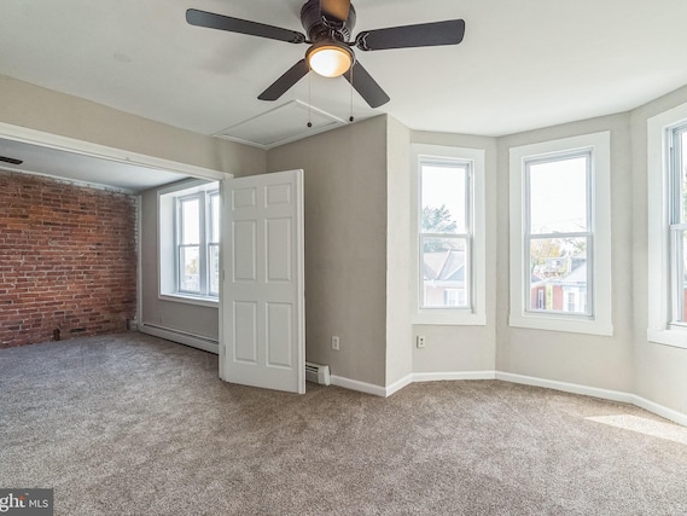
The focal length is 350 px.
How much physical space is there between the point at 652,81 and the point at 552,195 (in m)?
1.14

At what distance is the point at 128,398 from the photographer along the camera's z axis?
10.4ft

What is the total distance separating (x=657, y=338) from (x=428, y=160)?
98.8 inches

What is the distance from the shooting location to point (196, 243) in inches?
217

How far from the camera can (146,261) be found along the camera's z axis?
5.97m

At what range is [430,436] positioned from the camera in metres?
2.41

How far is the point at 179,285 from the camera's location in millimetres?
5786

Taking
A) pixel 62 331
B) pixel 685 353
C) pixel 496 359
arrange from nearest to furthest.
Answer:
1. pixel 685 353
2. pixel 496 359
3. pixel 62 331

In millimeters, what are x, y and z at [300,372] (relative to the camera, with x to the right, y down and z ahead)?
(-394, 1056, 3222)

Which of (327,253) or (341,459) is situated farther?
(327,253)

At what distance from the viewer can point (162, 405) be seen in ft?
9.84

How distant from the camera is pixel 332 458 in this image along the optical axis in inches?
85.1

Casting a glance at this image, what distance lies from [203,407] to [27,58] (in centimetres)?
273

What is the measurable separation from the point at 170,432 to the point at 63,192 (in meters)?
4.67

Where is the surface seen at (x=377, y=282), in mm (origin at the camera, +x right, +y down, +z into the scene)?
(315, 221, 3180)

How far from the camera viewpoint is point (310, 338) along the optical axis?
364cm

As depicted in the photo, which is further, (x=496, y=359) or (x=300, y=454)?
(x=496, y=359)

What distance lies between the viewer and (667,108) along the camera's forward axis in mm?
2637

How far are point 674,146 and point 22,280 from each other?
761 cm

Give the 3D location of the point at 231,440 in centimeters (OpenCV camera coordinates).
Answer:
(-76, 124, 240)

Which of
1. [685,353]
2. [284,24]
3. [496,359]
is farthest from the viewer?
[496,359]

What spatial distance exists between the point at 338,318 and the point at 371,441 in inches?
50.6

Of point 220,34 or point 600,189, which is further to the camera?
point 600,189
